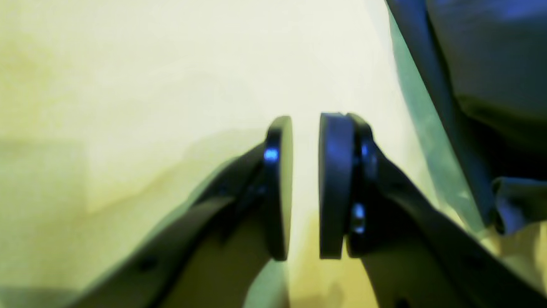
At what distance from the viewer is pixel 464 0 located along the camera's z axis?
19.5 centimetres

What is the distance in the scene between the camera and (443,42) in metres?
0.202

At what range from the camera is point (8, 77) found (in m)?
0.118

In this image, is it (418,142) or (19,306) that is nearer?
(19,306)

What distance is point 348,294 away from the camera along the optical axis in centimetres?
14.2

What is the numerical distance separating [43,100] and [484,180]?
21.9 centimetres

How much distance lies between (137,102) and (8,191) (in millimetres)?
47

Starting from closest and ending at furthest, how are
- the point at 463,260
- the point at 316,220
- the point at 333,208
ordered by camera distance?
the point at 463,260, the point at 333,208, the point at 316,220

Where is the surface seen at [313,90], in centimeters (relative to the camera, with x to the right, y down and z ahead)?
(2.0, -3.1, 16.3)

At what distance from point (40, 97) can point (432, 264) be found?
0.417ft

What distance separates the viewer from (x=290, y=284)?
0.441 feet

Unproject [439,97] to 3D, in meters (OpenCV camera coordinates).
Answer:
(0.102, -0.035, 0.198)

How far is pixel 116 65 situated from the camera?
13.2 centimetres

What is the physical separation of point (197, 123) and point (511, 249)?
0.206m

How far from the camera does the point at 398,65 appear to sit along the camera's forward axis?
192mm

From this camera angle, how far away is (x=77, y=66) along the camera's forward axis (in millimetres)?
127

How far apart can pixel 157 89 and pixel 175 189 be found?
0.128 feet

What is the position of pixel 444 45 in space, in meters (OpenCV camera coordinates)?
(0.107, -0.068, 0.202)

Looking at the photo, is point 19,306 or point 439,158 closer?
point 19,306

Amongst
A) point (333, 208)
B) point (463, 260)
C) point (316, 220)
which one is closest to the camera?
point (463, 260)

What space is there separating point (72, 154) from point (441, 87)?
7.56 inches

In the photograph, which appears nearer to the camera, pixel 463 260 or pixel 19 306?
pixel 463 260

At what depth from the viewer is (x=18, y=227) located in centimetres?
10.9
